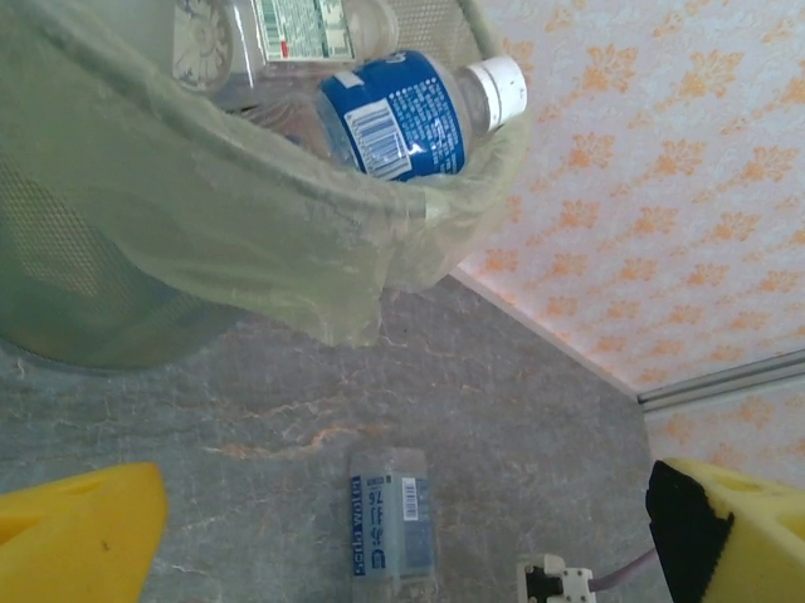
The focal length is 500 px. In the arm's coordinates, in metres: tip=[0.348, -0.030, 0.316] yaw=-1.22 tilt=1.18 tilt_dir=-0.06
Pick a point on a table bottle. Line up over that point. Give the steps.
Table bottle: at (393, 528)
Spot straight below the gripper: (51, 568)
Error right in the picture ≈ 0.212 m
Error up in the picture ≈ 0.034 m
Picture right, in the arm's axes = (cos(yaw), sin(yaw)) = (cos(-1.22), sin(-1.22)) = (0.344, -0.939)
Picture up, in the arm's axes = (-sin(yaw), cos(yaw)) = (0.939, 0.344)
Move = error right * picture right + error up * picture up = 0.212 * (0.344, -0.939) + 0.034 * (0.939, 0.344) = (0.105, -0.187) m
Goal = tip + move = (0.348, -0.030) + (0.105, -0.187) = (0.453, -0.217) m
Length of the move = sqrt(0.105^2 + (-0.187)^2) = 0.214 m
Lined up before the move (within 0.02 m)? 0.214 >= 0.02, so no
